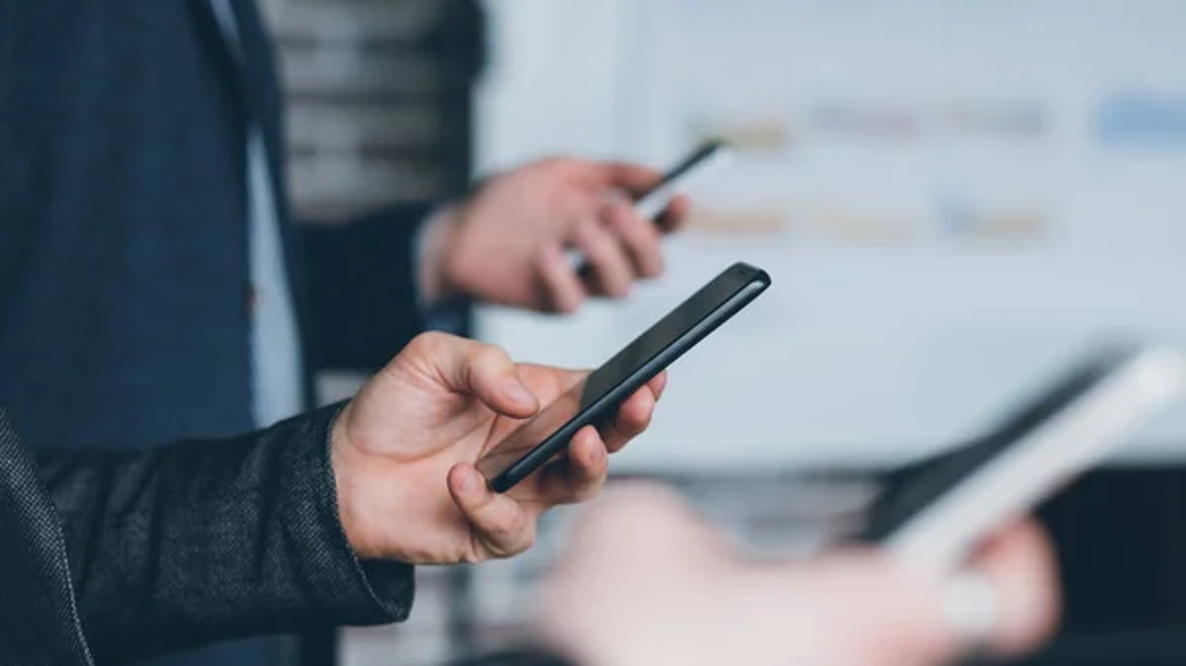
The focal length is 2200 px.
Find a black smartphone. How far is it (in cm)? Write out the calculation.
Location: (1022, 455)
Endpoints: (864, 542), (1181, 356)
Apparent size = √((1181 - 864)² + (542 - 356)²) = 368 px
Physical size ≈ 12.5 cm
Distance = focal length × physical size / apparent size = 2200 × 12.5 / 368 = 74.7 cm
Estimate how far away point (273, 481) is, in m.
0.516
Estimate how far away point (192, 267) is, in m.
0.679
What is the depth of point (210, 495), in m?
0.522
